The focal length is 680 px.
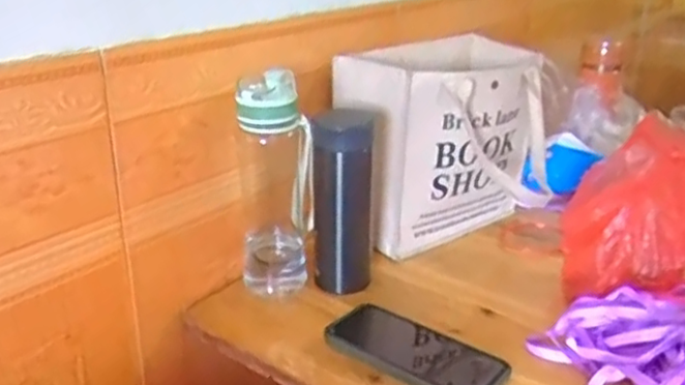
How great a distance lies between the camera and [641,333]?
0.597 m

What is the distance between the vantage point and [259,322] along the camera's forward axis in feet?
2.295

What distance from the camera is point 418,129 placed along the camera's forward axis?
2.515 ft

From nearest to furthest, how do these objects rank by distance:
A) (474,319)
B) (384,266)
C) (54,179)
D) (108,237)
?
(54,179)
(108,237)
(474,319)
(384,266)

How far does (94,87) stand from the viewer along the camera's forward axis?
57.5 centimetres

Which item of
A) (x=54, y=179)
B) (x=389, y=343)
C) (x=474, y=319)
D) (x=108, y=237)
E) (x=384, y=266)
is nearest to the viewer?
(x=54, y=179)

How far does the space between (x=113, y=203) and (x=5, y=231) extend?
0.100 metres

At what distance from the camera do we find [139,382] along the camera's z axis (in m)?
0.702

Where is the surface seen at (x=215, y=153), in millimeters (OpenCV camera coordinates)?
(-128, -39, 685)

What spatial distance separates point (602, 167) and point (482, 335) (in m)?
0.245

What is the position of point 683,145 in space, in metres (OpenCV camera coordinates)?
(0.333, -0.046, 0.661)

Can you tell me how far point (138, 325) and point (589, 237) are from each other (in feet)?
1.580

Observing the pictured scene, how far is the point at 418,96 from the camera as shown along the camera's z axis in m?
0.747

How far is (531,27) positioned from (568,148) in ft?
1.294

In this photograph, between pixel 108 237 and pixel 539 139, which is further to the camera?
pixel 539 139

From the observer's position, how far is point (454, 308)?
2.320ft

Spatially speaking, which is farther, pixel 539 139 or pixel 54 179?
pixel 539 139

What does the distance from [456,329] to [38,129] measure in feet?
1.392

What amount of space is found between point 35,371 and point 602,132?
3.079ft

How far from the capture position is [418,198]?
804mm

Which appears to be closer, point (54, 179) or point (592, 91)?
point (54, 179)

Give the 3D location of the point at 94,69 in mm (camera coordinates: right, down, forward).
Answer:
(-209, -103, 571)

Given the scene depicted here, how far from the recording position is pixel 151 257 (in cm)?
66.6
